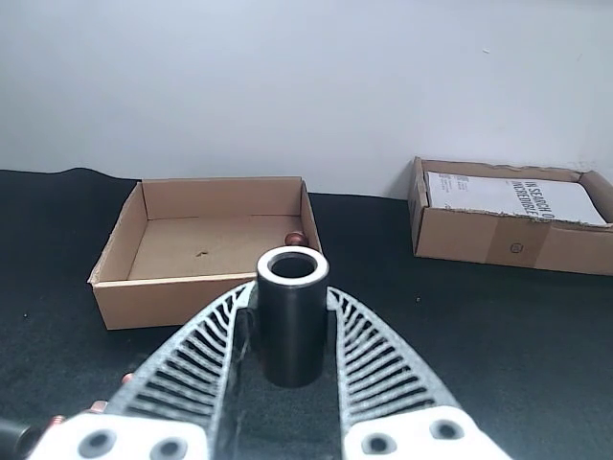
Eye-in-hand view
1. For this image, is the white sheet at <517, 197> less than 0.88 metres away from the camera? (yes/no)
yes
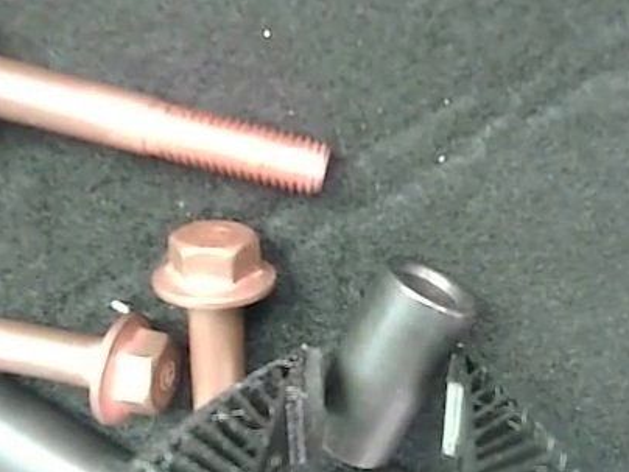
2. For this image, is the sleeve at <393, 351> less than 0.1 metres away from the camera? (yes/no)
no
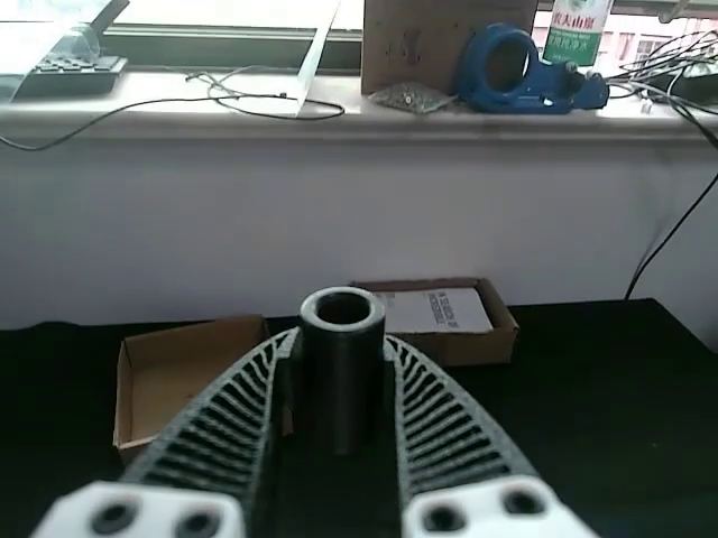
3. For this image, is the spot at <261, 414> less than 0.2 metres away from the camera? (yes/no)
yes
